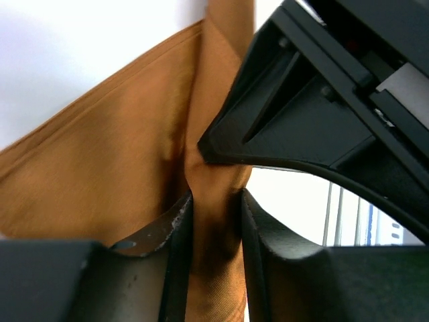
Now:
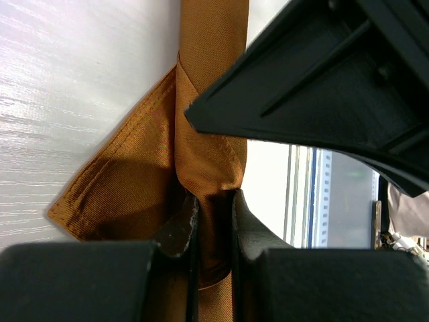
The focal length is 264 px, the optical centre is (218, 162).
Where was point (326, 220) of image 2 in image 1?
hidden
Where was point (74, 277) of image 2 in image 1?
on the gripper
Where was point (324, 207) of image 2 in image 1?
hidden
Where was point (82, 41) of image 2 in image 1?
[85, 48]
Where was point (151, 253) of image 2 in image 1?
on the gripper
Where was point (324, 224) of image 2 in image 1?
hidden
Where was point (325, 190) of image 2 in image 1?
[394, 236]
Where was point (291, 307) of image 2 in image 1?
on the gripper
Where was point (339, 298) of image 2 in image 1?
on the gripper
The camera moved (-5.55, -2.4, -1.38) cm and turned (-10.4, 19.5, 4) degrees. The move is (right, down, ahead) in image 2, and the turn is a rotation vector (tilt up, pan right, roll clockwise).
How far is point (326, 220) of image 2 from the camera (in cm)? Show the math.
Same point in image 1: hidden, so can't triangulate
Depth by eye ≈ 35.0 cm
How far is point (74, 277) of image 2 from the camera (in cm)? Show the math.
Same point in image 1: it moves with the camera, so can't triangulate
Depth by eye ≈ 3.3 cm
